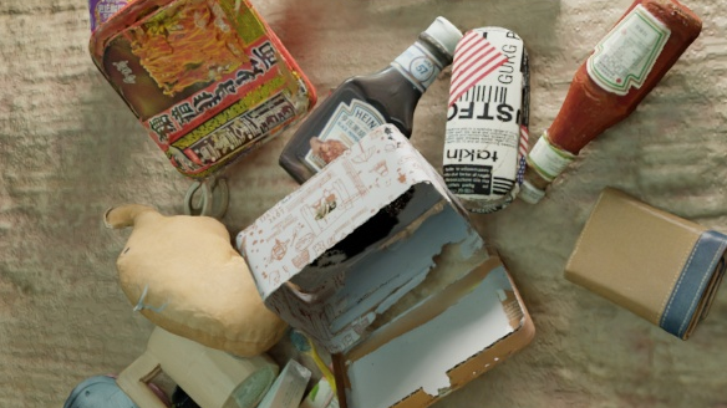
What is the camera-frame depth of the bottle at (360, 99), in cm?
101.5
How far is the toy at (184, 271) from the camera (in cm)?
107.4
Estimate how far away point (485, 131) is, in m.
0.945
